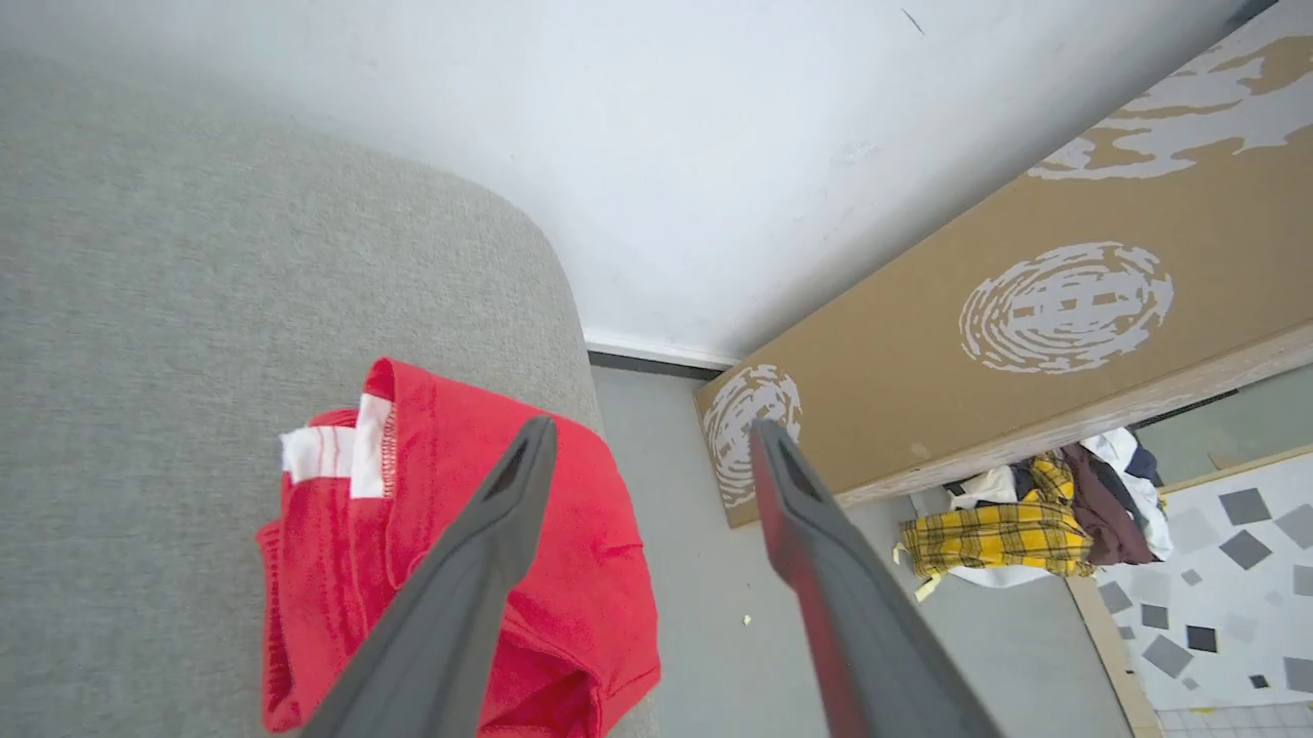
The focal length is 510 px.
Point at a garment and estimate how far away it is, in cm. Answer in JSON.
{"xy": [1028, 534], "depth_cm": 87.2}
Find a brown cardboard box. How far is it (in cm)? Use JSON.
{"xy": [1105, 298], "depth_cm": 46.0}
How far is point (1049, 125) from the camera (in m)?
0.529
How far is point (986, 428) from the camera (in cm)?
53.7
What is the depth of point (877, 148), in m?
0.509
